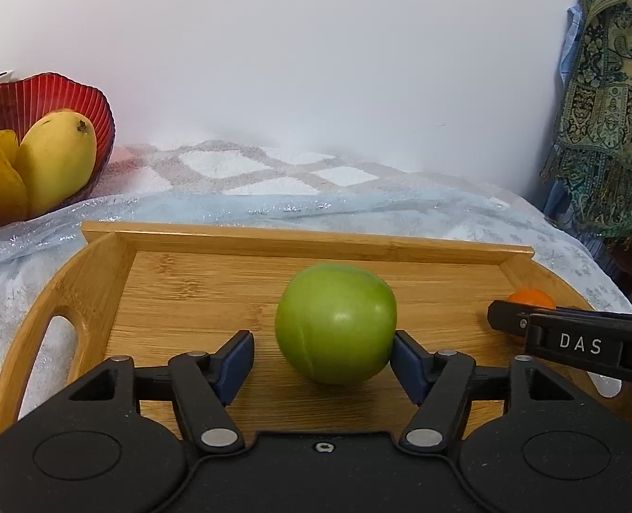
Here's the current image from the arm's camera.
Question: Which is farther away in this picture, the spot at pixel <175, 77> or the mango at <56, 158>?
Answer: the spot at pixel <175, 77>

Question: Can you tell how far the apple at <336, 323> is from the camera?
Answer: 14.1 centimeters

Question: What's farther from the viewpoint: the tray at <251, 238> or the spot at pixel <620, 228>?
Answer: the spot at pixel <620, 228>

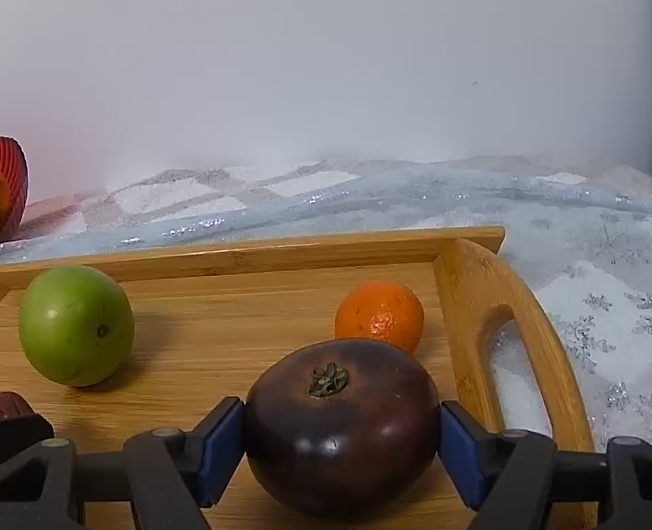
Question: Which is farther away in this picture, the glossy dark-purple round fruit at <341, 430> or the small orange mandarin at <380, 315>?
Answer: the small orange mandarin

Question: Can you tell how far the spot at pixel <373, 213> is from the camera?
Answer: 39.1 centimeters

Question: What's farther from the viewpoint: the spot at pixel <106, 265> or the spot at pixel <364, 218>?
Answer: the spot at pixel <364, 218>

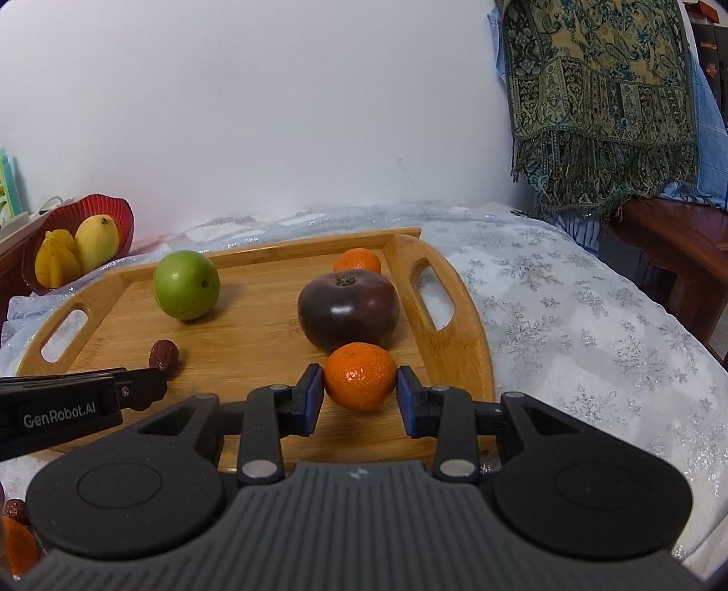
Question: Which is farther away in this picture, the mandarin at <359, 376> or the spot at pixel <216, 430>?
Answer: the mandarin at <359, 376>

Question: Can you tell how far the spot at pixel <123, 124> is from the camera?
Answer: 49.5 centimeters

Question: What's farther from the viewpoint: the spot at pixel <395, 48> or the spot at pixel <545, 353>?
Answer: the spot at pixel <395, 48>

